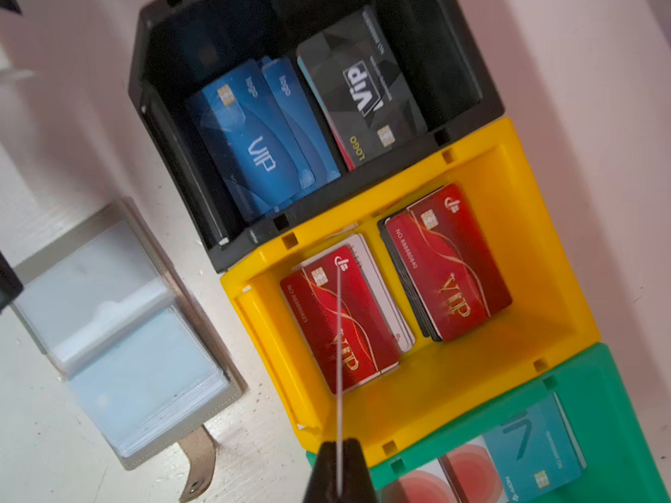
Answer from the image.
What's the distance from my viewpoint to the yellow bin seen at x=454, y=382? No need to be exact. Don't use digits. Answer: Nineteen centimetres.
what is distance of the spot at x=11, y=18 to the camera
No need to be exact. Don't use digits. Answer: Fifteen centimetres.
Need depth of the spot at x=565, y=62 from the camera. No need to be exact. Don't use digits. Answer: Twenty-five centimetres.
When you look at this photo, can you tell me which of the two, the spot at x=409, y=187 or the spot at x=135, y=73, is positioned farther away from the camera that took it? Answer: The spot at x=135, y=73.
what is distance of the spot at x=365, y=50 to the camera
No need to be exact. Don't use digits. Answer: Twenty-three centimetres.
Report the depth value at the spot at x=535, y=238. No need to be exact. Don't use digits. Answer: Seventeen centimetres.
